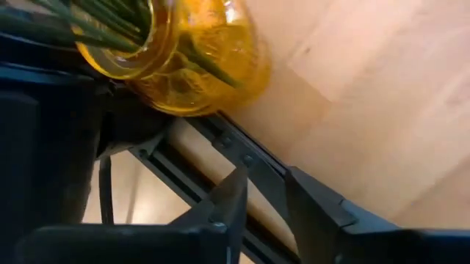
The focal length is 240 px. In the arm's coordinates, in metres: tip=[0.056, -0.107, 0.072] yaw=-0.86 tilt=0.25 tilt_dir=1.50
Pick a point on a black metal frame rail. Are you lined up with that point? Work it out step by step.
Black metal frame rail: at (219, 147)
Where the gripper would land: (269, 137)
Gap right in the image ≈ -0.033 m
Gap up in the image ≈ 0.000 m
Image right, in the arm's axes = (cos(yaw), sin(yaw)) = (cos(-0.86), sin(-0.86)) = (0.652, -0.758)
Image up, in the arm's axes = (-sin(yaw), cos(yaw)) = (0.758, 0.652)
Move = gap right × image right + gap up × image up = -0.033 × (0.652, -0.758) + 0.000 × (0.758, 0.652) = (-0.022, 0.025) m
Goal = tip + move = (0.056, -0.107) + (-0.022, 0.025) = (0.034, -0.082) m
Length of the move = √((-0.022)² + 0.025²) = 0.033 m
Lined up (within 0.02 m)? 0.033 ≥ 0.02, so no
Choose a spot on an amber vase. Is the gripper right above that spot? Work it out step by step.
Amber vase: at (183, 59)
Where the gripper would land: (269, 137)
Gap right in the image ≈ -0.033 m
Gap up in the image ≈ 0.052 m
Image right, in the arm's axes = (cos(yaw), sin(yaw)) = (cos(-0.86), sin(-0.86)) = (0.652, -0.758)
Image up, in the arm's axes = (-sin(yaw), cos(yaw)) = (0.758, 0.652)
Move = gap right × image right + gap up × image up = -0.033 × (0.652, -0.758) + 0.052 × (0.758, 0.652) = (0.018, 0.059) m
Goal = tip + move = (0.056, -0.107) + (0.018, 0.059) = (0.074, -0.048) m
Length of the move = √(0.018² + 0.059²) = 0.062 m
Lined up (within 0.02 m)? 0.062 ≥ 0.02, so no
